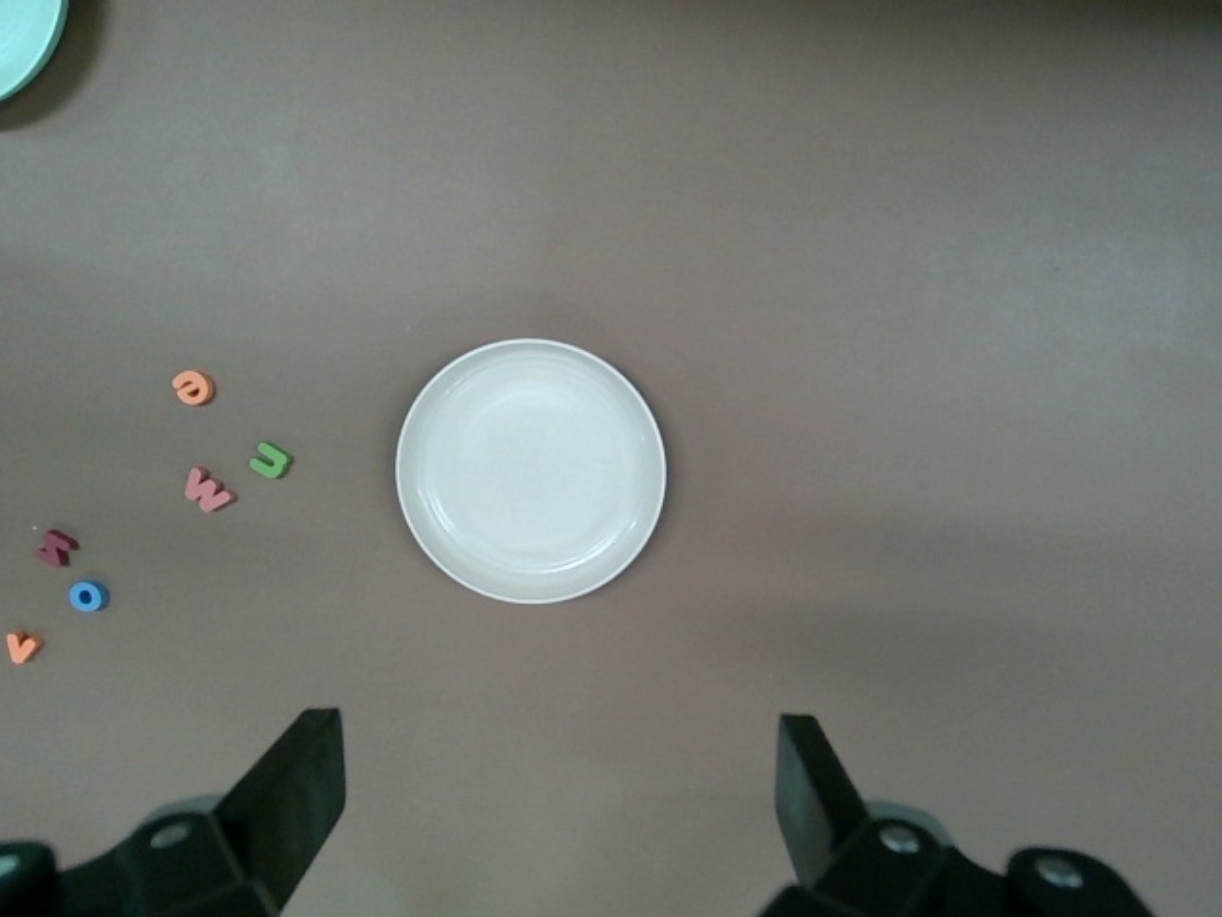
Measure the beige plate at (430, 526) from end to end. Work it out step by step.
True size ≈ 20.0 cm
Endpoints: (396, 470), (667, 470)
Size in pixels = 667 - 396 = 271 px
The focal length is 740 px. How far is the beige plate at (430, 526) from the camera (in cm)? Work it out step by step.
Distance from the camera = focal length * true size / size in pixels = 740 * 20.0 / 271 = 54.6 cm
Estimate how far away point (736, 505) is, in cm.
57.1
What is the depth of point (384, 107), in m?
0.526
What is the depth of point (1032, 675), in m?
0.591
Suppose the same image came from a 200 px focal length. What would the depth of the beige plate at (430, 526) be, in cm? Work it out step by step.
Distance from the camera = focal length * true size / size in pixels = 200 * 20.0 / 271 = 14.8 cm
